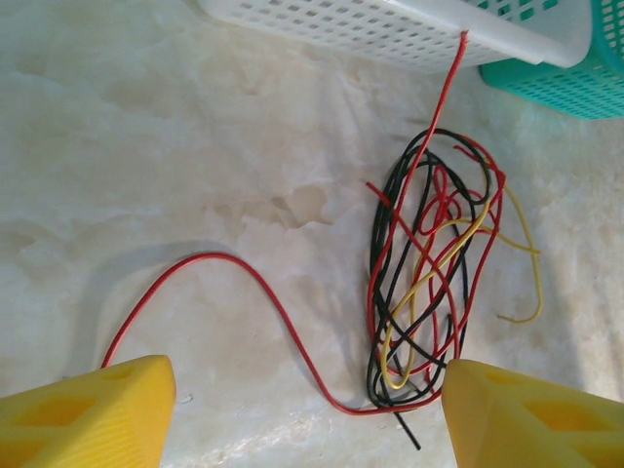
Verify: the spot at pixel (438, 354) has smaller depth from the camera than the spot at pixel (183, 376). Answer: No.
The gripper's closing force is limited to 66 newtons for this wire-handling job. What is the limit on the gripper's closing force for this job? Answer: The gripper's closing force is limited to 66 newtons.
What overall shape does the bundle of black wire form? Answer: An elongated oval loop
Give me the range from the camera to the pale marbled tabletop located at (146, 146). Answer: 20.0 centimeters.
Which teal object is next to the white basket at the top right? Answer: A teal plastic basket
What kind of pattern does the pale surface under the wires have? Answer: A marbled, stone-like pattern
